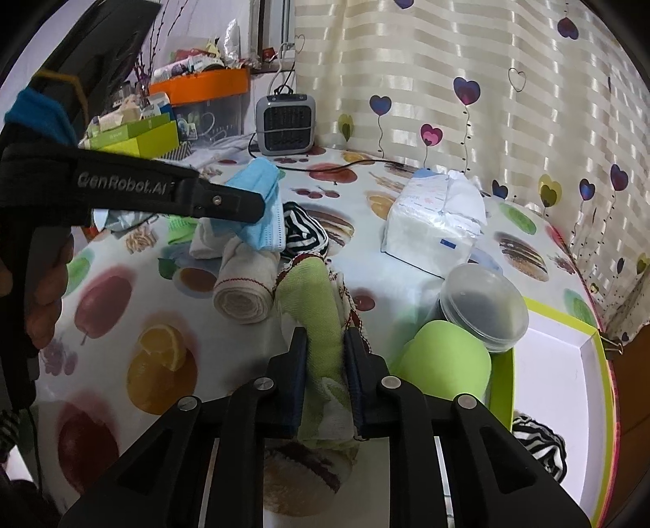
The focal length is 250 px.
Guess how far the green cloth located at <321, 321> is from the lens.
11.4 centimeters
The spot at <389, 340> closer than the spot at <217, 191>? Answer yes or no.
no
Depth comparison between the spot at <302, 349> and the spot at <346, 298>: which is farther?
the spot at <346, 298>
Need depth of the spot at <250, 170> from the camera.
16.3 centimeters
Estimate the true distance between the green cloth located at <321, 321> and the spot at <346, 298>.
2.2 centimeters
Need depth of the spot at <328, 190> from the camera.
35.5 centimeters
